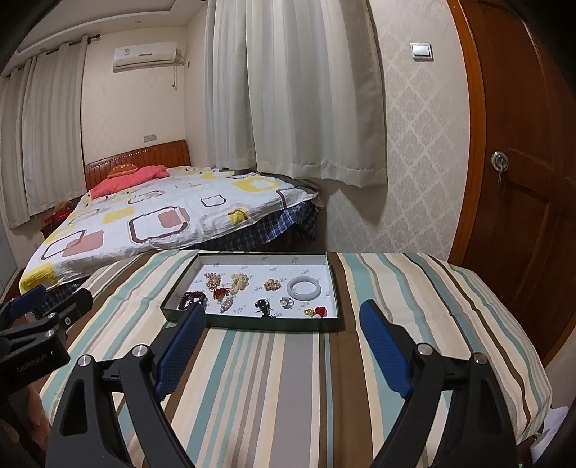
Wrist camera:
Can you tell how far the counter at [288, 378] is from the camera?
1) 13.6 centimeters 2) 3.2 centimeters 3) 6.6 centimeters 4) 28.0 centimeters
4) 28.0 centimeters
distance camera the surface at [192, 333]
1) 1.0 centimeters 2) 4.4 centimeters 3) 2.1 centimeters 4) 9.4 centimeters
4) 9.4 centimeters
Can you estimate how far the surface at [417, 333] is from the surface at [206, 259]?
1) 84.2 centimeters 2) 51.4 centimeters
2) 51.4 centimeters
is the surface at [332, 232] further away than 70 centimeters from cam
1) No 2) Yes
2) Yes
